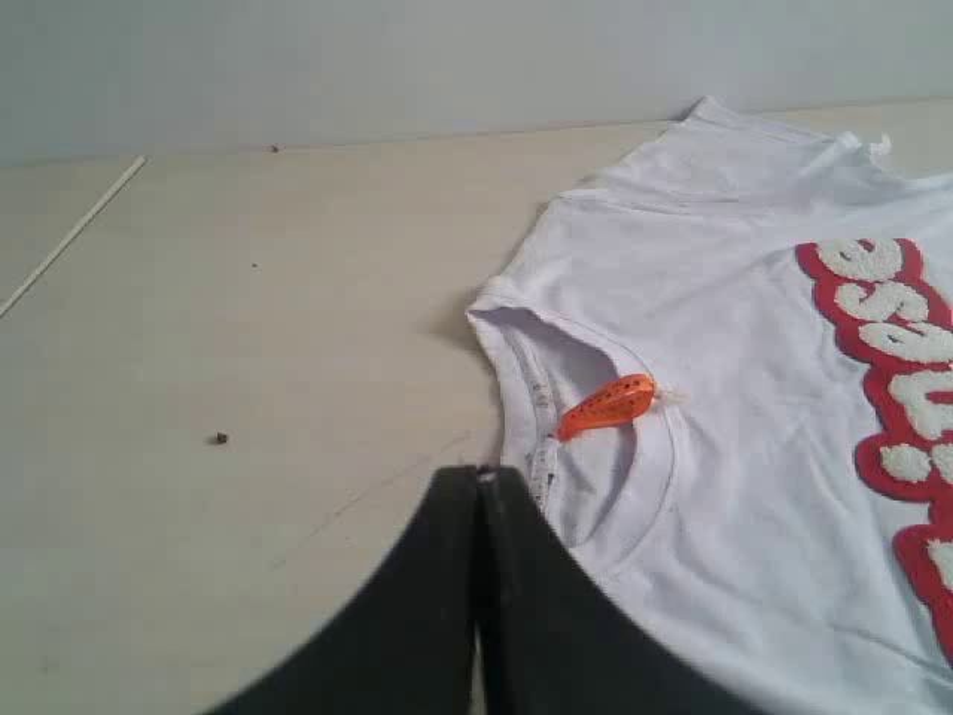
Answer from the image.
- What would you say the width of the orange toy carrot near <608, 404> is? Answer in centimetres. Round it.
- 2 cm
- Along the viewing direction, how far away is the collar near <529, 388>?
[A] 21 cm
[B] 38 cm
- B
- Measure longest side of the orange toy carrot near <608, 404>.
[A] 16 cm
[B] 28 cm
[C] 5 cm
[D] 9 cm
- C
